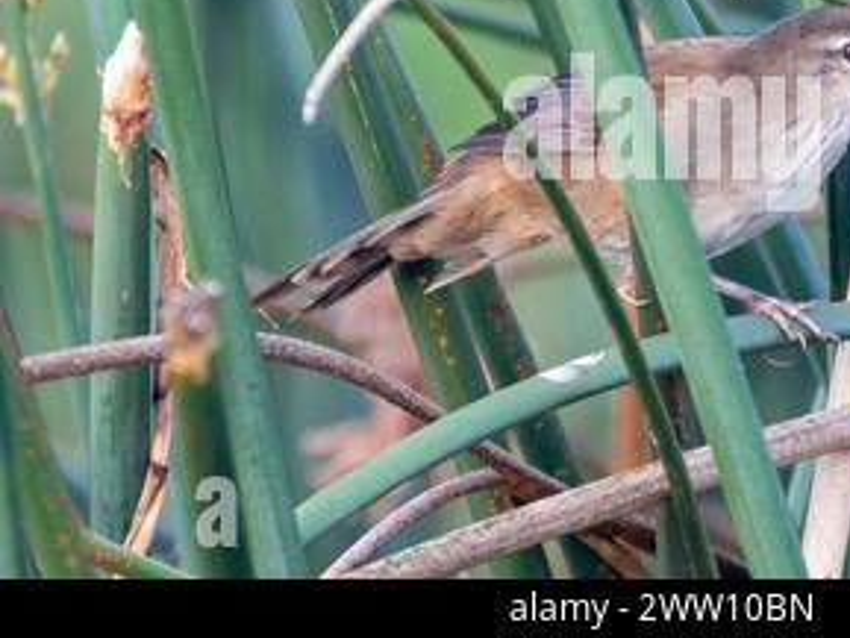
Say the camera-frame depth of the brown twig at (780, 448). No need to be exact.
67 cm.
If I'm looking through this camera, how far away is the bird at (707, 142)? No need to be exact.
84 cm.
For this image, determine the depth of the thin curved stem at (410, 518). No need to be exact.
69 cm.
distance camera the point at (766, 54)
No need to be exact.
84 cm.
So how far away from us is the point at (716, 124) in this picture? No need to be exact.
84 cm.
